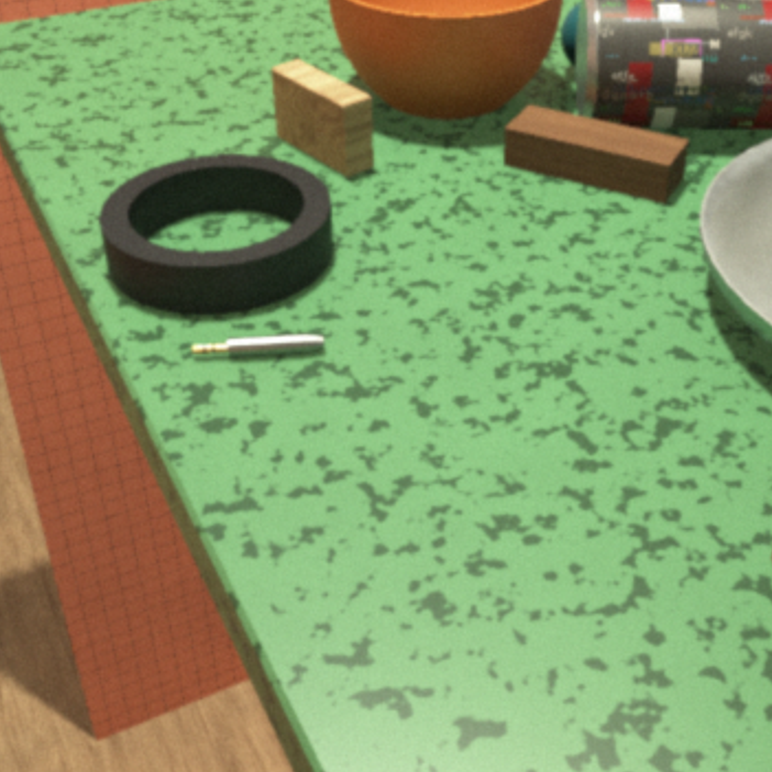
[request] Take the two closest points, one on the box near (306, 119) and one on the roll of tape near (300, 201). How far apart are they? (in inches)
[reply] 1.5 in
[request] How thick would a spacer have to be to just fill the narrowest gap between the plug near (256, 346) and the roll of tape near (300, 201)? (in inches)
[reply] 1.0 in
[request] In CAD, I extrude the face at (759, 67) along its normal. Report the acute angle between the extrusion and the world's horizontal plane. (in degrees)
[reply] 17°
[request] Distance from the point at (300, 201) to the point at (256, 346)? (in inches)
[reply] 3.8 in
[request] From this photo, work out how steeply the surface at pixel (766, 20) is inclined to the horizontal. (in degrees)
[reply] 34°
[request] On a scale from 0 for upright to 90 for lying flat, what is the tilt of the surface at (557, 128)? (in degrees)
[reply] 88°
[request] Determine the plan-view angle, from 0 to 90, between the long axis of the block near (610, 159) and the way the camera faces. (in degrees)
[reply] 59°
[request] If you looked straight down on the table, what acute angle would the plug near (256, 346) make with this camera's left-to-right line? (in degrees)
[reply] 3°
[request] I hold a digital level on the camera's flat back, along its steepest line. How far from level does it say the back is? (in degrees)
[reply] 52°
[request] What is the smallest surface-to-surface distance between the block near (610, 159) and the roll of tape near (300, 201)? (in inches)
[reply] 4.2 in
